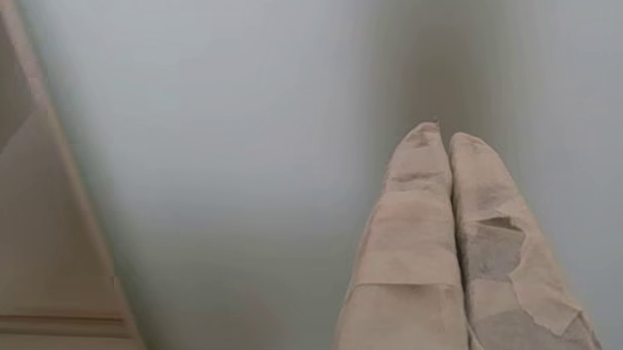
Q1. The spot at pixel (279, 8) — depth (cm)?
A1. Estimated at 50.0 cm.

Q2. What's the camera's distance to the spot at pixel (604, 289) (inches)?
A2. Close to 26.3 in.

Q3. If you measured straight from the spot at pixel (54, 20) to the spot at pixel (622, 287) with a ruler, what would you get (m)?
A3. approx 0.579 m

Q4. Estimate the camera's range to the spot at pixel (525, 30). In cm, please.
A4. Roughly 48.6 cm from the viewpoint.

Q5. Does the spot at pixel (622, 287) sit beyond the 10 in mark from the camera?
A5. Yes

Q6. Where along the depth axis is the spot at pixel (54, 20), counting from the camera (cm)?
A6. Depth: 53.2 cm.

